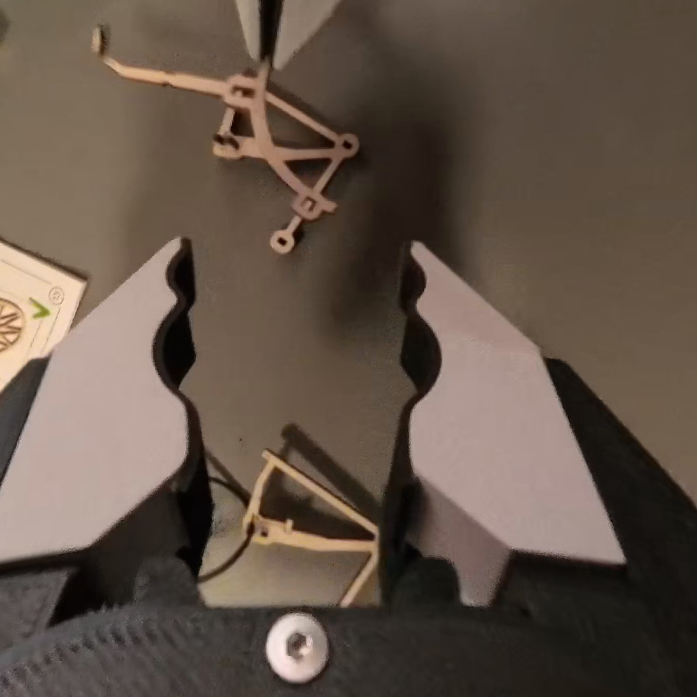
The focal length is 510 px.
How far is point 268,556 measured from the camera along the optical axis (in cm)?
17.3

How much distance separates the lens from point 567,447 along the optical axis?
0.081 metres

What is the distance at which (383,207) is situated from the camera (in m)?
0.166

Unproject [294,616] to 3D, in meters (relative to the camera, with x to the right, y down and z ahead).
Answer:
(-0.006, 0.027, 0.055)

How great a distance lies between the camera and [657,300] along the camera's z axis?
0.526 ft

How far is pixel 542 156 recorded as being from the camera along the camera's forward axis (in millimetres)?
161

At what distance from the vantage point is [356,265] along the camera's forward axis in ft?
0.549

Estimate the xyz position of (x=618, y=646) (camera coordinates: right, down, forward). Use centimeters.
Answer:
(2.8, 3.1, 6.0)

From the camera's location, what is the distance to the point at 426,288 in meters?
0.113

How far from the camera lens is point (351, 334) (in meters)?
0.168

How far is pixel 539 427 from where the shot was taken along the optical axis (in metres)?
0.084
